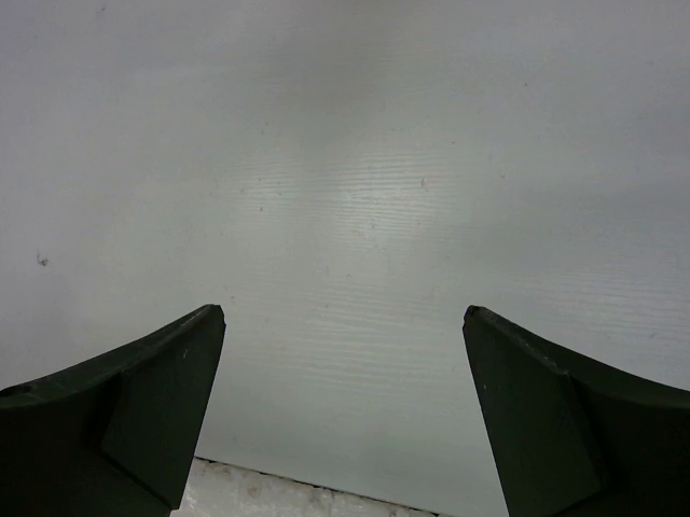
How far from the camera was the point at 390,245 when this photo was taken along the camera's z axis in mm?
302

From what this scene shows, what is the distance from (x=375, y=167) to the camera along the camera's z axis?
316 mm

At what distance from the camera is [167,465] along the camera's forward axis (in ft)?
0.342

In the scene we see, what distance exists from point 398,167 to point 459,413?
17.3 centimetres

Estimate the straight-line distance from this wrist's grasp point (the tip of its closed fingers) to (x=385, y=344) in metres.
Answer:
0.149

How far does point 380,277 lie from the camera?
30.0 centimetres

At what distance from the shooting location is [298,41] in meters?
0.360

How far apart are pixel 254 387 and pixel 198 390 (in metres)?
0.197

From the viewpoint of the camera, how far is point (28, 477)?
0.062 m

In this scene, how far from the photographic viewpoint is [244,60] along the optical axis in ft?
1.226

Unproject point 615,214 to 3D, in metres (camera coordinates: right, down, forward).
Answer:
(0.170, -0.026, 0.261)

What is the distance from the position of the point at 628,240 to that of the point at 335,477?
0.786ft

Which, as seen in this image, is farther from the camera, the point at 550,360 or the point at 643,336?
the point at 643,336

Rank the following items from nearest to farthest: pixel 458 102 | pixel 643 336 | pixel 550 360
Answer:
pixel 550 360 < pixel 643 336 < pixel 458 102

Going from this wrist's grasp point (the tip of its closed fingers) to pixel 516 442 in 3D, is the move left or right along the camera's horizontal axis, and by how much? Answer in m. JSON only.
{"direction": "right", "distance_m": 0.042}

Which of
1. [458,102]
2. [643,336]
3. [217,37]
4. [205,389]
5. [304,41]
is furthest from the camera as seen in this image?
[217,37]

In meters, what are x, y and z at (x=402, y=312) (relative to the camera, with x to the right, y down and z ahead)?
(0.042, 0.038, 0.290)

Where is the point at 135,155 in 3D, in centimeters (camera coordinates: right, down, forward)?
(-19.1, -9.4, 39.2)

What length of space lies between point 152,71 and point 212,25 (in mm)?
74

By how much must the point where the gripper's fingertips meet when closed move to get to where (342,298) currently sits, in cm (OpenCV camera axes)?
(0.1, 0.9, 15.6)

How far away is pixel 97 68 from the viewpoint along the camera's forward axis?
1.414 ft

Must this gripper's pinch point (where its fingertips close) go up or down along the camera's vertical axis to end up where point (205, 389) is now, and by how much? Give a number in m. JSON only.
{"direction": "down", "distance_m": 0.020}

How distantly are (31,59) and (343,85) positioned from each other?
378mm

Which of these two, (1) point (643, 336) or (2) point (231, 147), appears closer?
(1) point (643, 336)

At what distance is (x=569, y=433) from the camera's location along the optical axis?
0.077 metres

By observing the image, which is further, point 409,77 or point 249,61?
point 249,61

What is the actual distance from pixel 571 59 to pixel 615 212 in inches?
4.37
